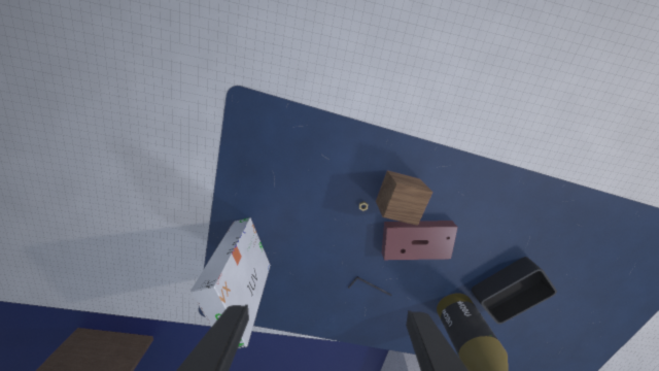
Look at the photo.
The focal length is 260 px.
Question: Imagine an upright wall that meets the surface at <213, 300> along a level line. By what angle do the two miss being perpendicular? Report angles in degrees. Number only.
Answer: 1

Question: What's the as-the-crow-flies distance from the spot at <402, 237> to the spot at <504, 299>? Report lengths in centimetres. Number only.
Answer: 21

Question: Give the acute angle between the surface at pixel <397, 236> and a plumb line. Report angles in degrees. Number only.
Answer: 90

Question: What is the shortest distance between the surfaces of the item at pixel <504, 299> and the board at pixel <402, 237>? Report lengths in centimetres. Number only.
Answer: 8

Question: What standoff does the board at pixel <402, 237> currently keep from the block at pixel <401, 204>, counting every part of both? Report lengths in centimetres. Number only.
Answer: 2

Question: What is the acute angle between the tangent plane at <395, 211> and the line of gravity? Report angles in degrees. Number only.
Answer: 90

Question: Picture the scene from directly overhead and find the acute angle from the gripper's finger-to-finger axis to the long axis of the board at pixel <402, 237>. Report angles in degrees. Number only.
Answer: 2

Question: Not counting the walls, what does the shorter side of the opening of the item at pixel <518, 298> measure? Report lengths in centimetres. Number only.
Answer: 5

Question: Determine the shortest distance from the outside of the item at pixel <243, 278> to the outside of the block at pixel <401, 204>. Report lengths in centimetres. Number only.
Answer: 16

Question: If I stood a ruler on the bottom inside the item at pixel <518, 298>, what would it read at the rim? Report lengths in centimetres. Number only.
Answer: 2

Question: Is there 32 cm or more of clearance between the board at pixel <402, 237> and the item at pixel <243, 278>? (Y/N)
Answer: N

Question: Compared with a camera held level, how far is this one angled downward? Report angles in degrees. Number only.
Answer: 68

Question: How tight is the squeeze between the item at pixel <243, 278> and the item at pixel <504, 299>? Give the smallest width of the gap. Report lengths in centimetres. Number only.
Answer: 29

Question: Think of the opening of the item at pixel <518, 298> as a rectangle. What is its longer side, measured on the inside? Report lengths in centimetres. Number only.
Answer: 8

